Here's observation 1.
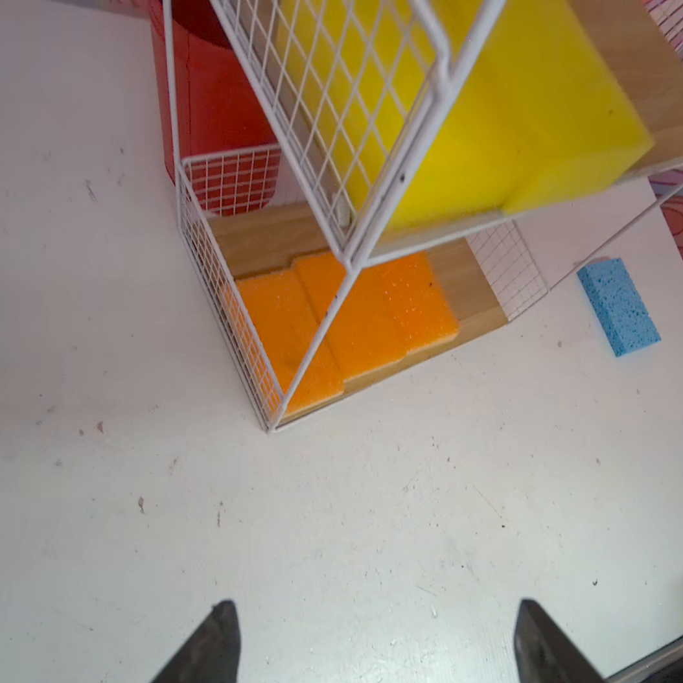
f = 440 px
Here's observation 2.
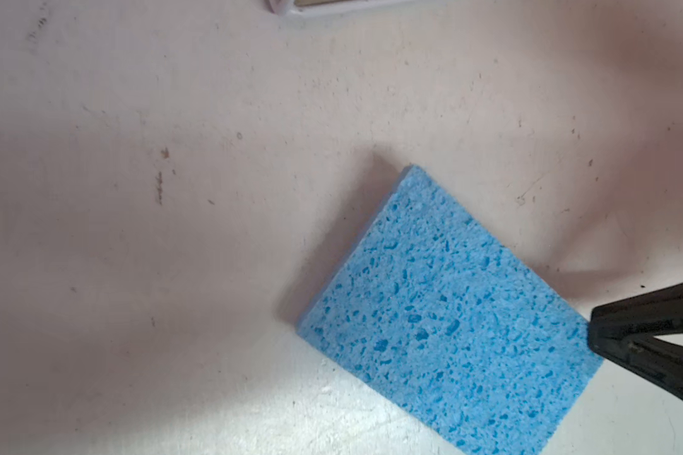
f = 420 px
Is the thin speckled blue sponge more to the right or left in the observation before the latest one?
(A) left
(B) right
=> B
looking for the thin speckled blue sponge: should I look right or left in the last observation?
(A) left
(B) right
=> B
